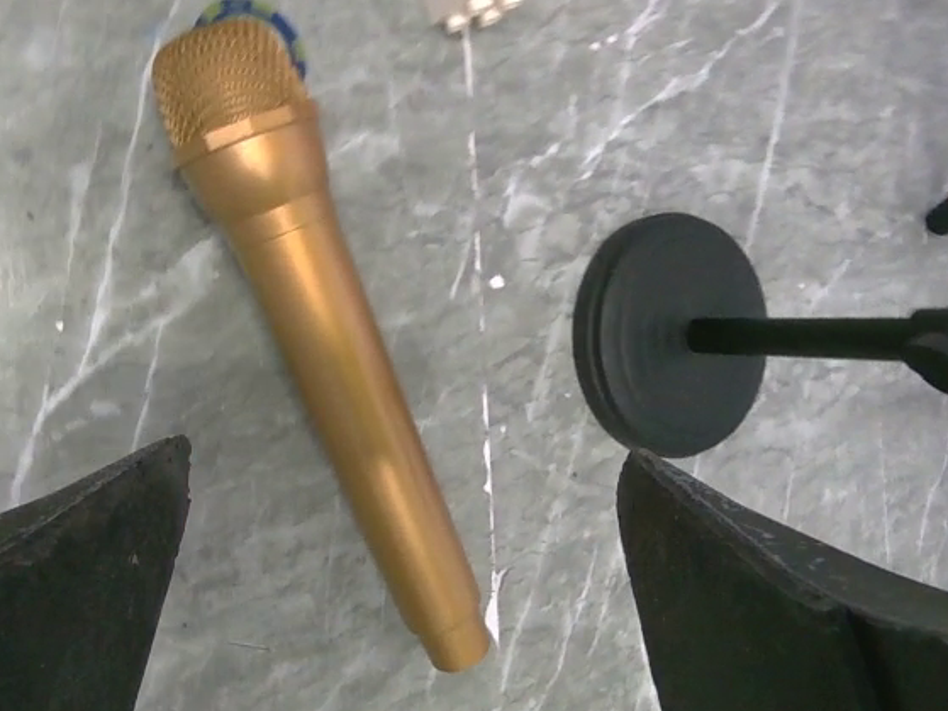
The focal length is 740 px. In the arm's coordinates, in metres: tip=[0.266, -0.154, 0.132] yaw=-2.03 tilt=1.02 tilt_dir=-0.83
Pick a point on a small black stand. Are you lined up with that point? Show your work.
Small black stand: at (675, 331)
Going straight down, the gripper lands at: (237, 427)
Gap right in the picture: about 0.196 m
Gap up in the picture: about 0.041 m
Picture right, in the arm's axes = (cos(yaw), sin(yaw)) = (cos(-2.03), sin(-2.03)) = (-0.443, -0.896)
Picture up, in the arm's axes = (-sin(yaw), cos(yaw)) = (0.896, -0.443)
Move = gap right * picture right + gap up * picture up = 0.196 * (-0.443, -0.896) + 0.041 * (0.896, -0.443) = (-0.050, -0.194) m
Target = tip + move = (0.266, -0.154) + (-0.050, -0.194) = (0.216, -0.348) m
Length of the move = sqrt((-0.050)^2 + (-0.194)^2) = 0.200 m
Lined up (within 0.02 m)? 0.200 >= 0.02, so no
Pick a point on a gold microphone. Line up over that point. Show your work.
Gold microphone: at (236, 104)
Going straight down, the gripper lands at: (237, 427)
Gap right in the picture: about -0.015 m
Gap up in the picture: about 0.095 m
Picture right, in the arm's axes = (cos(yaw), sin(yaw)) = (cos(-2.03), sin(-2.03)) = (-0.443, -0.896)
Picture up, in the arm's axes = (-sin(yaw), cos(yaw)) = (0.896, -0.443)
Move = gap right * picture right + gap up * picture up = -0.015 * (-0.443, -0.896) + 0.095 * (0.896, -0.443) = (0.092, -0.029) m
Target = tip + move = (0.266, -0.154) + (0.092, -0.029) = (0.358, -0.183) m
Length of the move = sqrt(0.092^2 + (-0.029)^2) = 0.096 m
Lined up already (within 0.02 m)? 0.096 >= 0.02, so no
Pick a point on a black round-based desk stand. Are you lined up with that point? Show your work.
Black round-based desk stand: at (670, 274)
Going straight down, the gripper lands at: (237, 427)
Gap right in the picture: about 0.192 m
Gap up in the picture: about 0.068 m
Picture right, in the arm's axes = (cos(yaw), sin(yaw)) = (cos(-2.03), sin(-2.03)) = (-0.443, -0.896)
Picture up, in the arm's axes = (-sin(yaw), cos(yaw)) = (0.896, -0.443)
Move = gap right * picture right + gap up * picture up = 0.192 * (-0.443, -0.896) + 0.068 * (0.896, -0.443) = (-0.024, -0.202) m
Target = tip + move = (0.266, -0.154) + (-0.024, -0.202) = (0.242, -0.356) m
Length of the move = sqrt((-0.024)^2 + (-0.202)^2) = 0.203 m
Lined up (within 0.02 m)? 0.203 >= 0.02, so no
